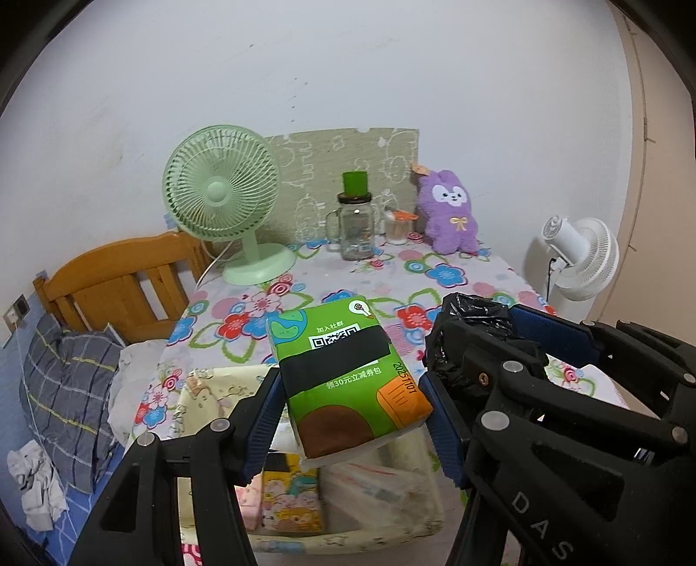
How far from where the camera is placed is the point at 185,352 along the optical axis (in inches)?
14.69

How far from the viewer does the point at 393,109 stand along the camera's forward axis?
0.51m

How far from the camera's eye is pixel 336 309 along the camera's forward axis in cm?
13.0

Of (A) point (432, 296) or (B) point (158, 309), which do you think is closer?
(A) point (432, 296)

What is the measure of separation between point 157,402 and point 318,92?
680 millimetres

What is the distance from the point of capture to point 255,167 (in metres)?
0.37

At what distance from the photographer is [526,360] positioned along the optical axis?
0.07 metres

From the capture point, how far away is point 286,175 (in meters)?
0.58

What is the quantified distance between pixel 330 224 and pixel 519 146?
0.62 m

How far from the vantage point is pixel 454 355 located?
11.2cm

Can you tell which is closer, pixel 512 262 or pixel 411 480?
pixel 411 480

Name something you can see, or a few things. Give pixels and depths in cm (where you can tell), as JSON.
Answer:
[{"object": "green tissue pack", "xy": [348, 374], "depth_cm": 10.4}, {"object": "fabric bin", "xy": [348, 535]}]

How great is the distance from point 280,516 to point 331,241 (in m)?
0.61

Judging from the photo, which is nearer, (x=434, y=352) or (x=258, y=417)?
(x=258, y=417)

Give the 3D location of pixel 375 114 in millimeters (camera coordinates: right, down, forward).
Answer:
(59, -449, 514)

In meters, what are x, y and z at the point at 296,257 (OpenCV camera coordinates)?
(-0.127, -0.109, 0.607)

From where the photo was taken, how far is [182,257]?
0.61 meters

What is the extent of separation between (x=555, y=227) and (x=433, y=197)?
40.7cm
